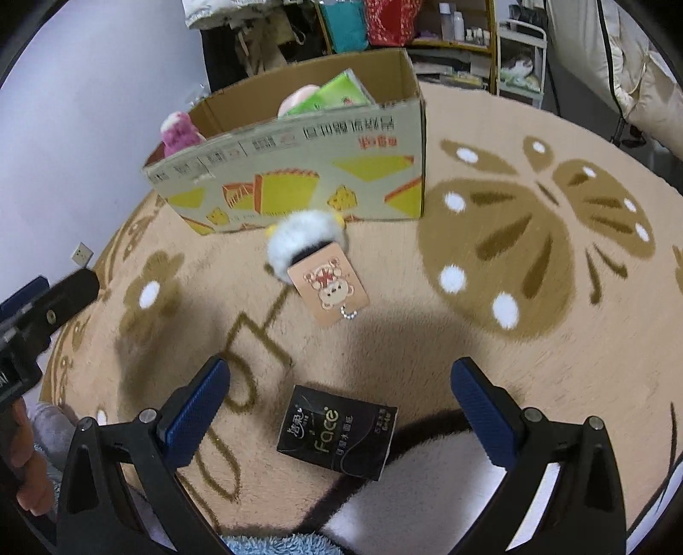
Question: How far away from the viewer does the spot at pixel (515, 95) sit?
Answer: about 26.3 inches

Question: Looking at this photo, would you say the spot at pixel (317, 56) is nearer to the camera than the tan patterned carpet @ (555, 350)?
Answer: no

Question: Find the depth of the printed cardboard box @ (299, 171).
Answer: about 7.0 inches

